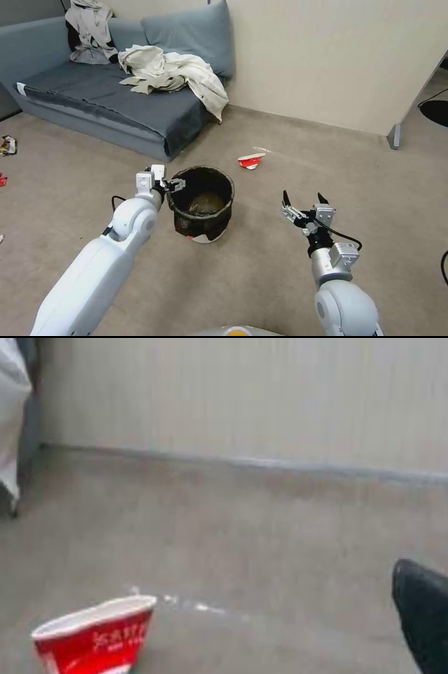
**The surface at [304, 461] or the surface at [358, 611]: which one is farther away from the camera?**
the surface at [304, 461]

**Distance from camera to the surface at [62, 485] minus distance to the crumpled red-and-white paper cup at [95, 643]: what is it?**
~0.458 m

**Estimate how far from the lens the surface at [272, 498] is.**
~1.062 m

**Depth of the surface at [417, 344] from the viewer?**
~1.049 m

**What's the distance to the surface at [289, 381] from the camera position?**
~1.110 m

